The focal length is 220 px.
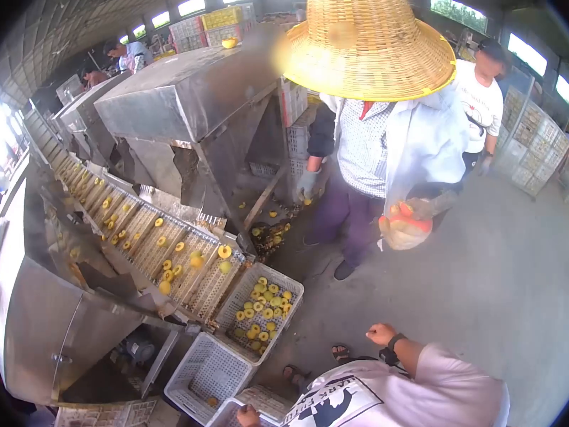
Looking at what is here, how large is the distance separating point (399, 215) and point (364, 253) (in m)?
0.960

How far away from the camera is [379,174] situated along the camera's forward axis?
60.9 cm

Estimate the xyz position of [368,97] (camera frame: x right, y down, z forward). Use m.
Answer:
(0.119, -0.166, 0.263)

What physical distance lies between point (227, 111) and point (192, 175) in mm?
360

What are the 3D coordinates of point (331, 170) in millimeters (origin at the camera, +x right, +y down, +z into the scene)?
(304, -278, 1366)

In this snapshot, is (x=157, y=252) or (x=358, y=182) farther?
(x=157, y=252)

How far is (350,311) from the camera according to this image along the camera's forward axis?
4.184ft

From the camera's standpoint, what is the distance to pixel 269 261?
161.6cm

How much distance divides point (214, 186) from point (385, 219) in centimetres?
69.3

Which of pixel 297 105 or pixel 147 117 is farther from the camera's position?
pixel 297 105

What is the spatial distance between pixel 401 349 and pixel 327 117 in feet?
2.733

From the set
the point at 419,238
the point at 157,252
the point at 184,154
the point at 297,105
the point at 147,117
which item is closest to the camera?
the point at 419,238

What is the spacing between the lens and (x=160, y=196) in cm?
122.0

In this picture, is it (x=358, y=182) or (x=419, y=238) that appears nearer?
(x=419, y=238)

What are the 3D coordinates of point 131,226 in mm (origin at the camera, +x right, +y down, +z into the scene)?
(-1056, 84, 1238)

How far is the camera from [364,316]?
3.959 ft

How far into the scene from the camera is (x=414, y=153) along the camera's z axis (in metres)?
0.464

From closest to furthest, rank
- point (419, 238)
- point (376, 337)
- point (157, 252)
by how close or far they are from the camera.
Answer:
point (419, 238) < point (376, 337) < point (157, 252)

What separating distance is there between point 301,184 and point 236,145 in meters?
0.337

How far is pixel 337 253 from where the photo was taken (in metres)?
1.414

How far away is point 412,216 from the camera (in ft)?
1.106

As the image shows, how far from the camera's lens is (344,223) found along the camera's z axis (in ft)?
4.391

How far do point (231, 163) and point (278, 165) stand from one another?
21.70 inches
